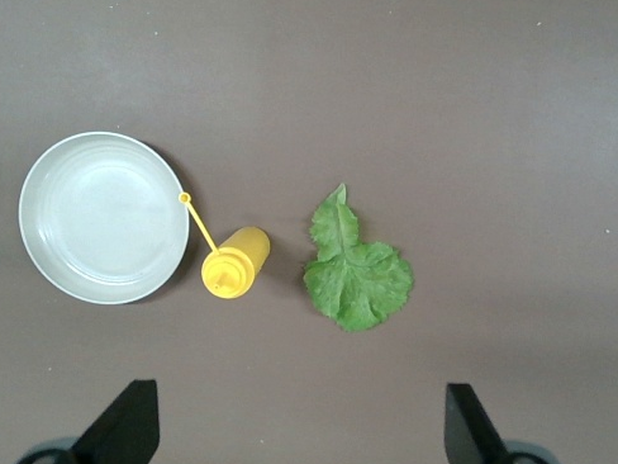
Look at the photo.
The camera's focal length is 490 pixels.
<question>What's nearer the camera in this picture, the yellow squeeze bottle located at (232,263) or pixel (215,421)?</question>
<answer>The nearer one is the yellow squeeze bottle located at (232,263).</answer>
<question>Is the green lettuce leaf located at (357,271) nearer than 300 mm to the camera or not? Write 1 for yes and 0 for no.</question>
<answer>0</answer>
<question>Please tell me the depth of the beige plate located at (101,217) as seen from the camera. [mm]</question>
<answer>Close to 583 mm.</answer>
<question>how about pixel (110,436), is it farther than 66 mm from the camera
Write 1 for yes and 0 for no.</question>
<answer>1</answer>
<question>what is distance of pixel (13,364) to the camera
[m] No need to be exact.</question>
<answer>It's about 0.63 m away.</answer>
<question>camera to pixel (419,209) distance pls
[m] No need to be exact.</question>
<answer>It's roughly 0.55 m from the lens.</answer>
